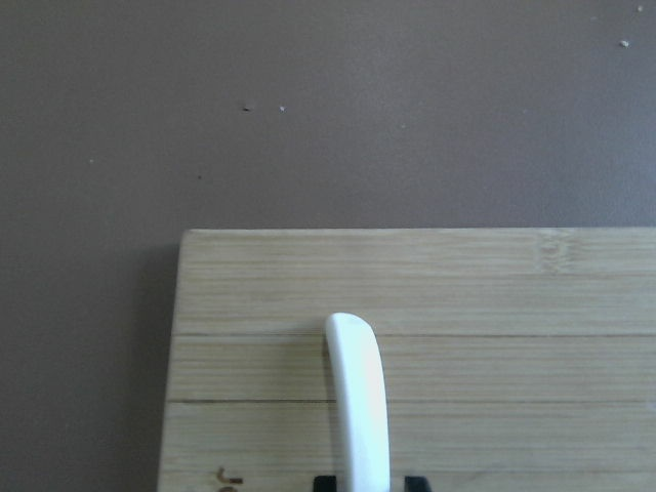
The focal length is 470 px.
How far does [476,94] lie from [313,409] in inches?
6.20

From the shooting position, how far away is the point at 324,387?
0.166 metres

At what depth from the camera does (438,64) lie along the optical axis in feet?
0.741

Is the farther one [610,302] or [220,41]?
[220,41]

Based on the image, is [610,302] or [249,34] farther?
[249,34]

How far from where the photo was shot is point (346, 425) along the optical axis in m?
0.126

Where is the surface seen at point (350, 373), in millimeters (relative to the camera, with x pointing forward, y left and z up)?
(133, -6, -36)

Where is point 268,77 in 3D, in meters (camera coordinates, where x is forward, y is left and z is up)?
(0.224, 0.029, 0.079)

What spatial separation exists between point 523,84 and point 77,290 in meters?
0.218

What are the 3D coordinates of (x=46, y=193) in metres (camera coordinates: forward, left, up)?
(0.208, 0.124, 0.023)

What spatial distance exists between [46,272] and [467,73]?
20.7 cm

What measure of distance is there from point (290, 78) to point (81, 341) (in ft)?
0.482

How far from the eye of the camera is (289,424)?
16.3 centimetres

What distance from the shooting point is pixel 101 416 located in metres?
0.181

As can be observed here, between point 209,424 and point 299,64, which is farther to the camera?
point 299,64

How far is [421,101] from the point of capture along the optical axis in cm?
22.0

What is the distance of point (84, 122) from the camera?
0.218 metres

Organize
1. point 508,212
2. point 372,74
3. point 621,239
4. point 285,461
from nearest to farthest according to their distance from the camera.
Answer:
point 285,461
point 621,239
point 508,212
point 372,74

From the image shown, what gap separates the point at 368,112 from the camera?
21.9 cm

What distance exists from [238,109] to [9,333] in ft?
0.441

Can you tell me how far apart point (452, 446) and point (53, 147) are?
208 mm

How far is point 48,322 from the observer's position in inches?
7.54

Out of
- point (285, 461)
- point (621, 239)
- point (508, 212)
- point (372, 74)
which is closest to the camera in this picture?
point (285, 461)
